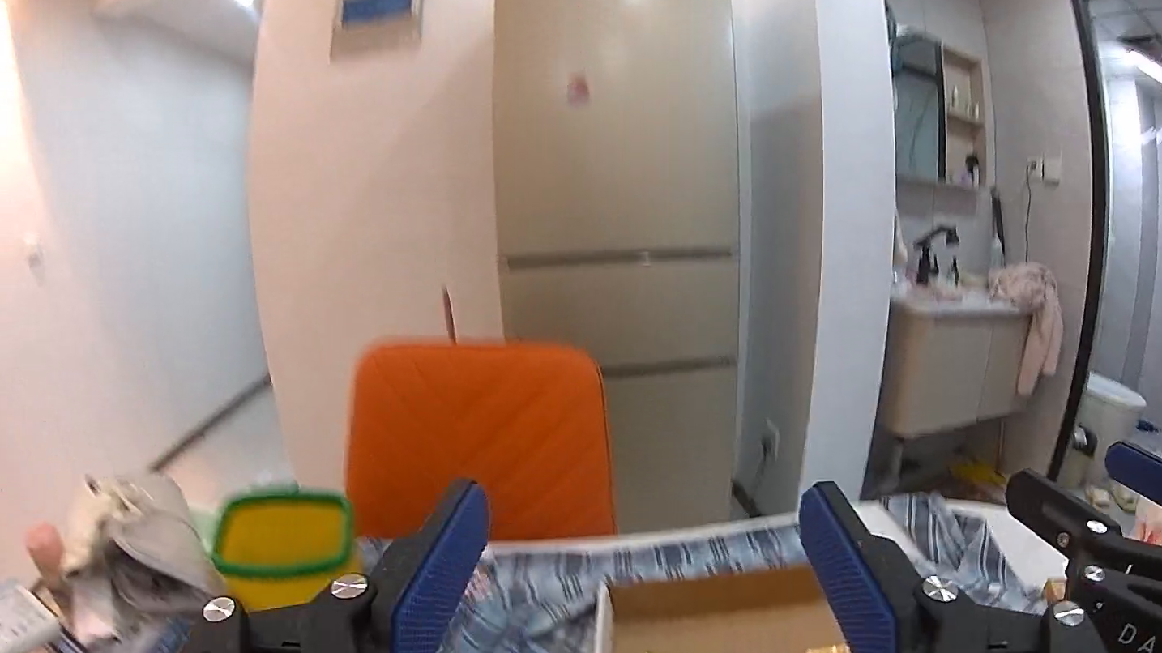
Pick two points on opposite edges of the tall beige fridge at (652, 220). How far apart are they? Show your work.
Actual size ≈ 51.0 cm
Edge pixels: (496, 224), (739, 219)
Apparent size = √((739 − 496)² + (224 − 219)²) = 243 px
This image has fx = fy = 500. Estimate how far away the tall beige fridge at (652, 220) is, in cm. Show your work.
Distance from the camera = focal length × actual size ÷ apparent size = 500 × 51.0 ÷ 243 = 104.9 cm
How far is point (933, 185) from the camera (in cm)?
163.4
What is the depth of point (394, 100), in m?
1.246
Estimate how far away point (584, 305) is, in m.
1.024
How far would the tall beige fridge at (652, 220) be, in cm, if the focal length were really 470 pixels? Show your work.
Distance from the camera = focal length × actual size ÷ apparent size = 470 × 51.0 ÷ 243 = 98.6 cm
